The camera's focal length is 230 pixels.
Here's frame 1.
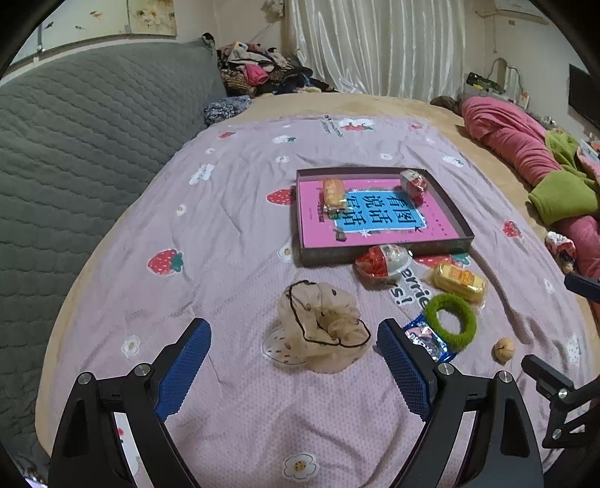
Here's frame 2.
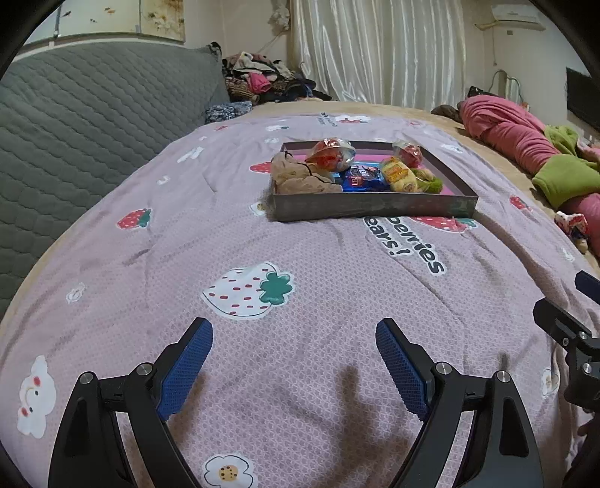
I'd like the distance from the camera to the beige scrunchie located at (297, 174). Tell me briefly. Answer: Estimated at 28.3 centimeters.
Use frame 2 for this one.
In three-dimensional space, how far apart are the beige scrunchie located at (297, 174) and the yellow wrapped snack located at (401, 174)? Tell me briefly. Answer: ~15.2 centimeters
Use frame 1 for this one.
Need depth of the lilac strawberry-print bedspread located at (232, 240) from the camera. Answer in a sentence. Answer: I'd say 38.0 centimeters.
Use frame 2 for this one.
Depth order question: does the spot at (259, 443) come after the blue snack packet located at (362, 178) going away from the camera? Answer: no
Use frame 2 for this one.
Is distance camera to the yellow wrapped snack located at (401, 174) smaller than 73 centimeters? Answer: yes
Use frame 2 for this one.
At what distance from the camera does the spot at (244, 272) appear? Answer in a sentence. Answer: It's about 20.9 centimeters away.
